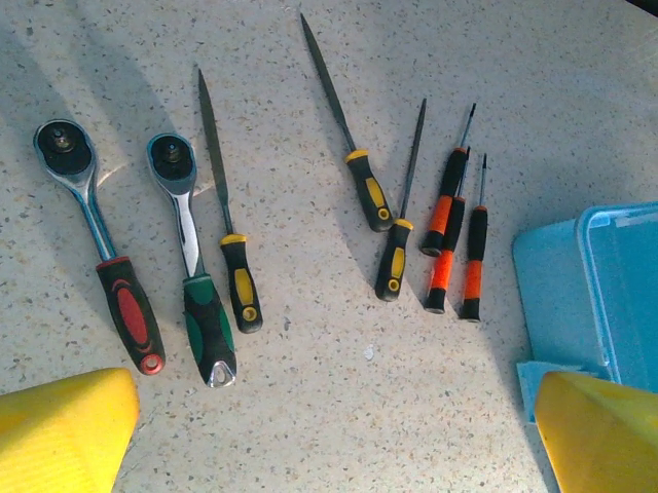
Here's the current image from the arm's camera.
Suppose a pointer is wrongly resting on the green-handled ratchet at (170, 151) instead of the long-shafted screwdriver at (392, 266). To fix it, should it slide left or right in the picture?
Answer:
Right.
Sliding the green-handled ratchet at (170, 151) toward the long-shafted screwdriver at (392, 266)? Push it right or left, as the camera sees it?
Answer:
Right.
